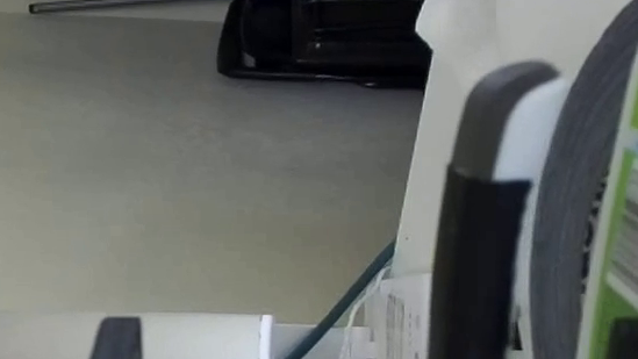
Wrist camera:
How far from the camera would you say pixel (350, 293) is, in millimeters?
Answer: Depth: 680 mm.
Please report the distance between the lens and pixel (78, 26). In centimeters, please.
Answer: Depth: 187 cm.
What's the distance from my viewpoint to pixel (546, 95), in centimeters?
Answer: 16 cm.
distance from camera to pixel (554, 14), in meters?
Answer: It's roughly 0.36 m from the lens.
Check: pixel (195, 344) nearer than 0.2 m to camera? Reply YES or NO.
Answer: NO
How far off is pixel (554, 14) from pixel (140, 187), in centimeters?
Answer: That's roughly 95 cm.
